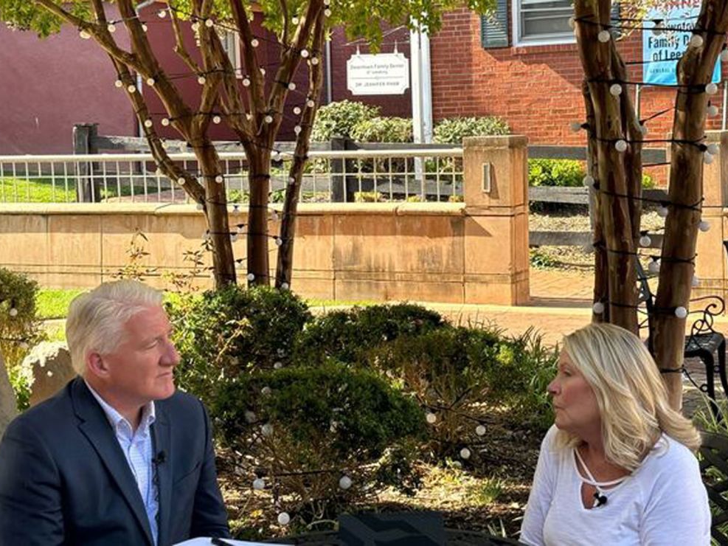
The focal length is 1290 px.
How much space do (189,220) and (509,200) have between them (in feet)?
11.7

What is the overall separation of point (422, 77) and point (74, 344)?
16.6 m

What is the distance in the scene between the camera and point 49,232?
14277 mm

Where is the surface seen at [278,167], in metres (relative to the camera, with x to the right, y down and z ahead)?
(-1.12, -1.39, 16.99)

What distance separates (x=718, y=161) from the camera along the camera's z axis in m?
11.7

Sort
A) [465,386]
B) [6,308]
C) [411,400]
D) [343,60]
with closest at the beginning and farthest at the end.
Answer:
[411,400] → [465,386] → [6,308] → [343,60]

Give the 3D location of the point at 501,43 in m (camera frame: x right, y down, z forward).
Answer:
(2.02, -3.38, 19.04)

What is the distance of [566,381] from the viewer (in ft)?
11.2

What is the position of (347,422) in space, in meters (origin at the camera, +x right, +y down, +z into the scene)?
(-0.06, 0.58, 5.04)

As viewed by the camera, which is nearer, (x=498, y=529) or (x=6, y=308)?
(x=498, y=529)

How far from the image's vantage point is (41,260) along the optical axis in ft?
47.0

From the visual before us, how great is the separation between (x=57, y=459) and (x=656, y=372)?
154 cm

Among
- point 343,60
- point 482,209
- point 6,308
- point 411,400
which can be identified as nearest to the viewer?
point 411,400

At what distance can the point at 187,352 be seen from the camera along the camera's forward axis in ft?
25.2

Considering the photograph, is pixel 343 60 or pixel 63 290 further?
pixel 343 60

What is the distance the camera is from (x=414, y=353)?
6.53 meters

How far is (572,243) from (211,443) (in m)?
11.4

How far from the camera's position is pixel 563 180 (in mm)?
16773

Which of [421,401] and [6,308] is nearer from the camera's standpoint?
[421,401]

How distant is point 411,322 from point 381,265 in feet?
19.0

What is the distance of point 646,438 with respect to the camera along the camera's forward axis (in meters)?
3.31

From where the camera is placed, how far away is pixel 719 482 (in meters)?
3.75

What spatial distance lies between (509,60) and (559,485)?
1612 centimetres
